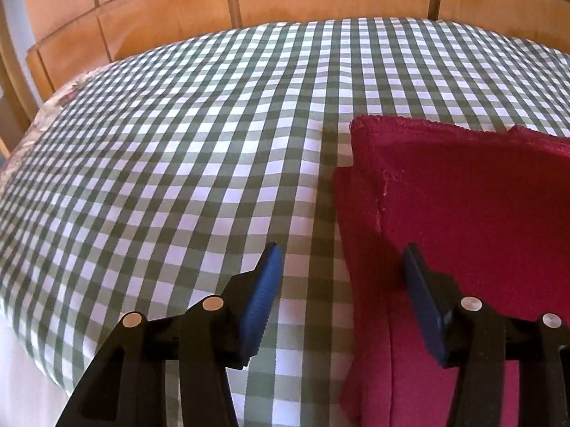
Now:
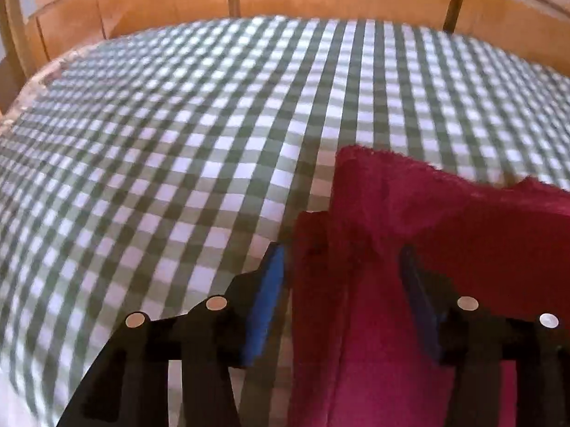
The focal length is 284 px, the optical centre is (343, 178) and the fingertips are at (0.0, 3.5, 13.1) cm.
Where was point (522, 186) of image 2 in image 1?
[511, 132]
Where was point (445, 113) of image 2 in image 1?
[439, 85]
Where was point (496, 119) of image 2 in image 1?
[484, 85]
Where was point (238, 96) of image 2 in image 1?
[259, 90]
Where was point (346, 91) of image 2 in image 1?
[352, 76]
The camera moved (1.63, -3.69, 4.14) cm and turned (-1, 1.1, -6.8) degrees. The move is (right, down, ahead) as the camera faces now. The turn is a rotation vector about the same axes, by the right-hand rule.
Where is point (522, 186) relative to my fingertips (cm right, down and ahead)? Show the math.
Same point in image 1: (511, 132)
Lens distortion: too large to triangulate
Estimated depth ≈ 20.4 cm
Right of the camera ≈ 15.0 cm
Down from the camera ≈ 0.6 cm
From the fingertips = (right, down, depth) − fingertips = (15.0, 0.6, 20.4) − (0.0, 3.5, 13.1) = (15.0, -2.9, 7.3) cm
If I closed now, would that point be between the fingertips? no
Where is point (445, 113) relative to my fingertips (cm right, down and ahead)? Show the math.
Same point in image 1: (439, 85)
Lens distortion: too large to triangulate
Estimated depth ≈ 28.1 cm
Right of the camera ≈ 10.8 cm
Down from the camera ≈ -6.9 cm
From the fingertips = (right, down, depth) − fingertips = (10.8, -6.9, 28.1) − (0.0, 3.5, 13.1) = (10.8, -10.4, 15.0) cm
If I closed now, would that point be between the fingertips? no
